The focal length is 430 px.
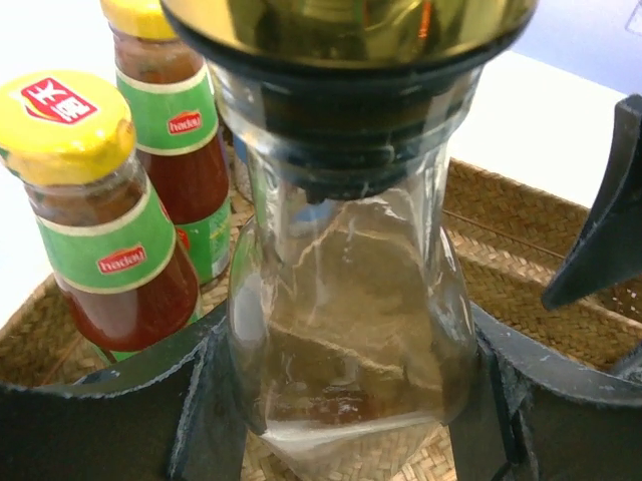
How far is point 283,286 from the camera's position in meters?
0.08

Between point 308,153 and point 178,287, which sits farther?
point 178,287

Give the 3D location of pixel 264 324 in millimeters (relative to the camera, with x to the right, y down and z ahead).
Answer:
(-11, 17, 87)

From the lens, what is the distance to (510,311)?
297 mm

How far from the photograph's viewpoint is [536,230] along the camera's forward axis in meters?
0.34

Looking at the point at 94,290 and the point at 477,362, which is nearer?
the point at 477,362

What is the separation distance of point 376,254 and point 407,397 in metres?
0.03

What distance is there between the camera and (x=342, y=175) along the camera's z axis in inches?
2.50

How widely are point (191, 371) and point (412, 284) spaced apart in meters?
0.04

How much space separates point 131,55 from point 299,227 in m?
0.13

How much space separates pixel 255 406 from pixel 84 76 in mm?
97

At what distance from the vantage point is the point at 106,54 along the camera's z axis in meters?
0.34

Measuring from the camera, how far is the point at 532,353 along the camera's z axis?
86mm

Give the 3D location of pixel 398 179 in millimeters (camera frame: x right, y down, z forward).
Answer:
(12, -9, 67)

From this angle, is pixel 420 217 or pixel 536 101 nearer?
pixel 420 217

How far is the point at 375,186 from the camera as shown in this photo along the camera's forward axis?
0.07 meters

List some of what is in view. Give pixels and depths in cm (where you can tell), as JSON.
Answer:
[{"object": "yellow-capped bottles", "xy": [108, 221], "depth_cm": 13.1}, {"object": "tall clear bottle", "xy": [348, 292]}, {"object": "tall gold-topped bottle", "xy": [348, 251], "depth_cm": 7.6}]

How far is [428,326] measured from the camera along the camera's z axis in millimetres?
86
